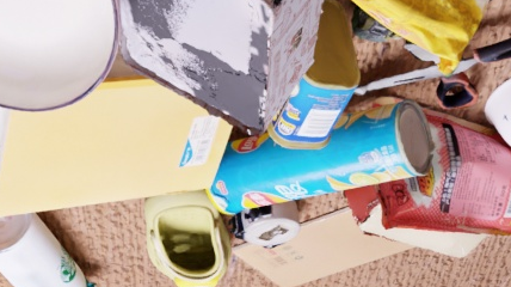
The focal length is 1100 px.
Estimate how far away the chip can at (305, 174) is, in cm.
101.3
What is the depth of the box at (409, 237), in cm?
116.2
